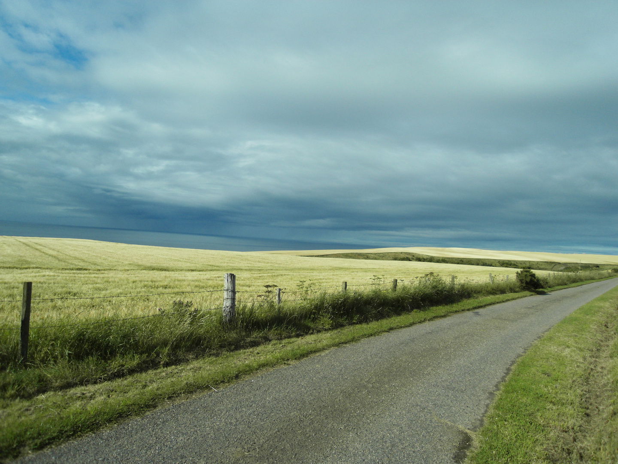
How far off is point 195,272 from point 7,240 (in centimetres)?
3911

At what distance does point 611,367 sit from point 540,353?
131 cm

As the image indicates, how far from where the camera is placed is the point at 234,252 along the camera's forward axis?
63.1m

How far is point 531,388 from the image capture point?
5934mm

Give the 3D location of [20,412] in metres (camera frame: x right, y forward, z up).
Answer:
(-3.69, 4.25, -2.31)

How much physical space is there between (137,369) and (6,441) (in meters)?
2.25

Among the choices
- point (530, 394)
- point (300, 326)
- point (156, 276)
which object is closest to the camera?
point (530, 394)

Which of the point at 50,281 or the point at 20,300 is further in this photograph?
the point at 50,281

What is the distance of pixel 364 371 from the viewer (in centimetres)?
639

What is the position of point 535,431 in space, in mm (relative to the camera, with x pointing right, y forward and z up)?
(3097, 4531, -2721)

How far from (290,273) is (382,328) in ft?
77.7

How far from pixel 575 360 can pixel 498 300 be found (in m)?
11.5

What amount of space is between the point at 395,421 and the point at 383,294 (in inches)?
321

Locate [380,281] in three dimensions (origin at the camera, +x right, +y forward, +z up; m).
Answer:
(5.57, 26.00, -3.86)

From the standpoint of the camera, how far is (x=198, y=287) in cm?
1988

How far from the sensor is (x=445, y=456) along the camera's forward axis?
396 centimetres

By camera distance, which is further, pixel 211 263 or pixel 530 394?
pixel 211 263

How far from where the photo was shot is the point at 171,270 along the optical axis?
103 feet

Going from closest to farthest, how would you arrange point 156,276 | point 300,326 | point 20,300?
point 300,326 → point 20,300 → point 156,276

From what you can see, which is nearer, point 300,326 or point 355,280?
point 300,326

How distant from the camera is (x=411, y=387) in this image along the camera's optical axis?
5.76 m

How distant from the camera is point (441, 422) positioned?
15.5 ft

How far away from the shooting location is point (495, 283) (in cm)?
2291
